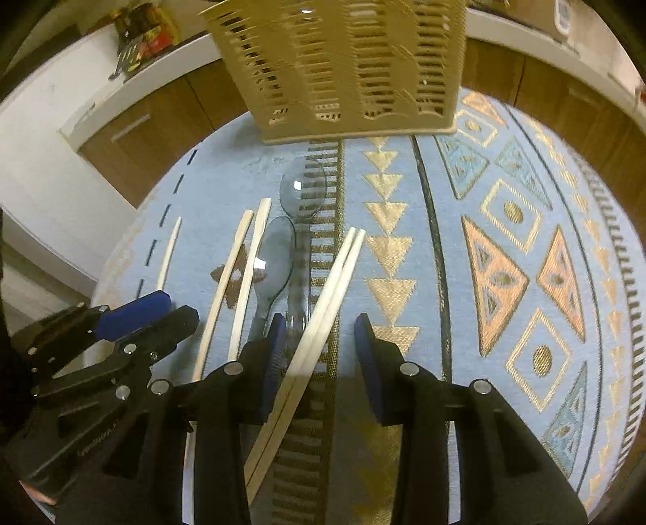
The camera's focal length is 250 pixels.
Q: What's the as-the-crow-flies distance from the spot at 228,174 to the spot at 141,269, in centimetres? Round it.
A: 12 centimeters.
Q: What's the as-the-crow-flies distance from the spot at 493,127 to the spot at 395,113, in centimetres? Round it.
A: 11 centimeters.
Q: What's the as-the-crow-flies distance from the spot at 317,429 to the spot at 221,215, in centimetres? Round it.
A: 17 centimeters.
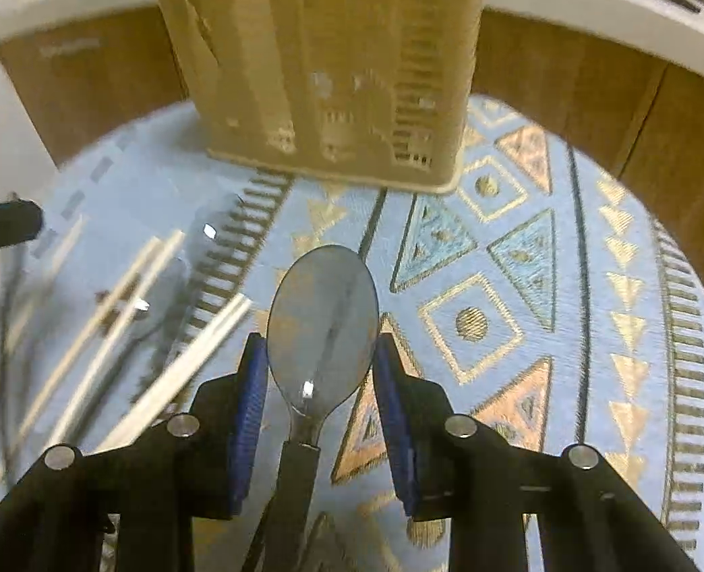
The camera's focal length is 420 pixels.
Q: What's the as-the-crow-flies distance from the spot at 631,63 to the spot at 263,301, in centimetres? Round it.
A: 43 centimeters.
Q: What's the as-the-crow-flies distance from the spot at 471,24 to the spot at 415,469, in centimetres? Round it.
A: 18 centimeters.
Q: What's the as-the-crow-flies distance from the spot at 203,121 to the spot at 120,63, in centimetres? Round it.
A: 34 centimeters.
